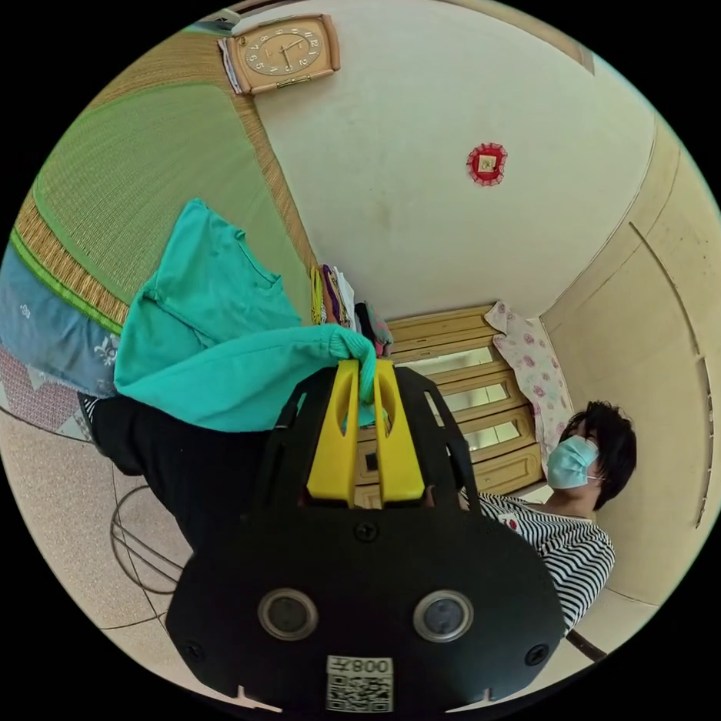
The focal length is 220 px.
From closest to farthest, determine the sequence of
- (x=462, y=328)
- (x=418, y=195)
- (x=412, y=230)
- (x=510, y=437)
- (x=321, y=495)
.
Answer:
1. (x=321, y=495)
2. (x=418, y=195)
3. (x=412, y=230)
4. (x=510, y=437)
5. (x=462, y=328)

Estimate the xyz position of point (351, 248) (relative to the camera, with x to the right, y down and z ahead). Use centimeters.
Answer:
(-6.6, -77.3, 137.5)

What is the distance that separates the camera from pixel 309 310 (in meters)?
1.099

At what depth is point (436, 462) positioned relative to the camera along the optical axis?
0.067 metres

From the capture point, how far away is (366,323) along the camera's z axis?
1661 mm

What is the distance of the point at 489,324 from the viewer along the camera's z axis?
204.8 cm

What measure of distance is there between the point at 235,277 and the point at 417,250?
1360mm

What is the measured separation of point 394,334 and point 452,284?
757mm

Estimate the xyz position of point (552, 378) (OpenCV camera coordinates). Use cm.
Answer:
(197.7, 16.8, 169.1)

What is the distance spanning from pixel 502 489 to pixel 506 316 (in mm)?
1787

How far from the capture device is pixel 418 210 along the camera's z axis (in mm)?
1123

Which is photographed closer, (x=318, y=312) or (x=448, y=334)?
(x=318, y=312)

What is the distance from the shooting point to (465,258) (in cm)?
152.6

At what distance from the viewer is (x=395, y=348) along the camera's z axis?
2.115m

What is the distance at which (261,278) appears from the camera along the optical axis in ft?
1.925

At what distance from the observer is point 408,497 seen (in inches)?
2.33

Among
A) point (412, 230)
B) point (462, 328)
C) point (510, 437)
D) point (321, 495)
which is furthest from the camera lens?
point (462, 328)

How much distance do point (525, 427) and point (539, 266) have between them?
63.27 inches

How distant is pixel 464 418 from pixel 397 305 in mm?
1274

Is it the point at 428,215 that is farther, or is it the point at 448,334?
the point at 448,334

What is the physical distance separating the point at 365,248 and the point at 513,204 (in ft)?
3.641

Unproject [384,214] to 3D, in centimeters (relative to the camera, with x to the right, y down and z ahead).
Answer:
(14.2, -89.5, 114.5)
